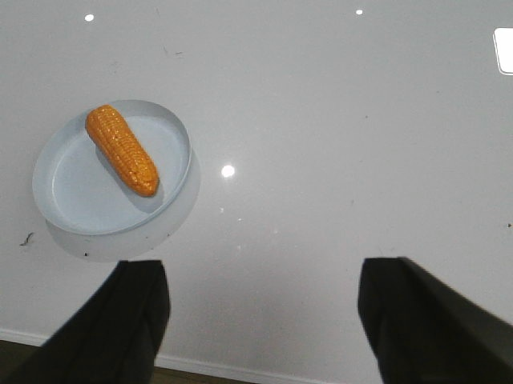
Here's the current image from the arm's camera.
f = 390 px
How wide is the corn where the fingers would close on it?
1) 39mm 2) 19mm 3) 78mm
1
